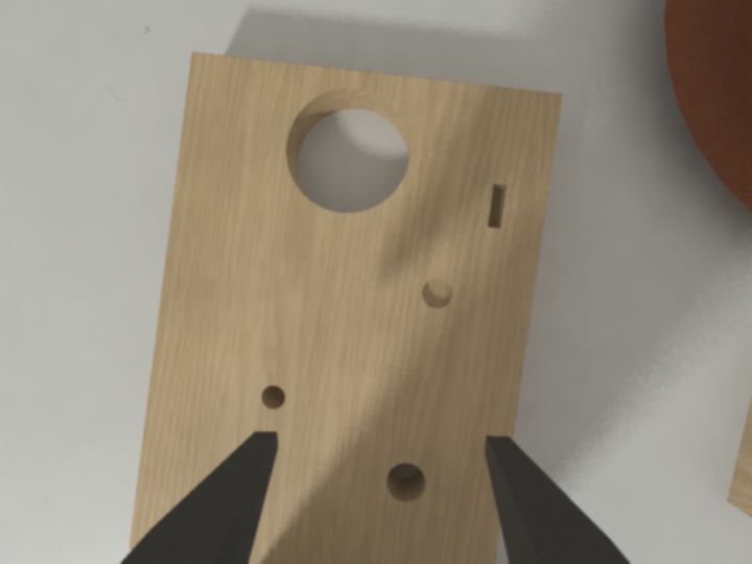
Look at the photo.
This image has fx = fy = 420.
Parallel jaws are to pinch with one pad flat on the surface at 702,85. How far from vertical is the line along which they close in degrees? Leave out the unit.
17

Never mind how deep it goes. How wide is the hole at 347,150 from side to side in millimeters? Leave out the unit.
52

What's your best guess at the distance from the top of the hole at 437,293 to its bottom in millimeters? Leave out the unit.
3

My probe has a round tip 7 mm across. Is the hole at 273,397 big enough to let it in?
yes

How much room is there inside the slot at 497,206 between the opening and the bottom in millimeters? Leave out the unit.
9

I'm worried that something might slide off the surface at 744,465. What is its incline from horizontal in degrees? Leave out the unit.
90

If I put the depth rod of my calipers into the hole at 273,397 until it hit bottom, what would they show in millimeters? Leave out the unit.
13

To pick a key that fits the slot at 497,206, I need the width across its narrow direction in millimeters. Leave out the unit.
5

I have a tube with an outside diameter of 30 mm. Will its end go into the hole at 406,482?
no

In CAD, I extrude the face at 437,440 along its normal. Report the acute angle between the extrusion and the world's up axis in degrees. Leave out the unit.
0

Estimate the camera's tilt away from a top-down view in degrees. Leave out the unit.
3

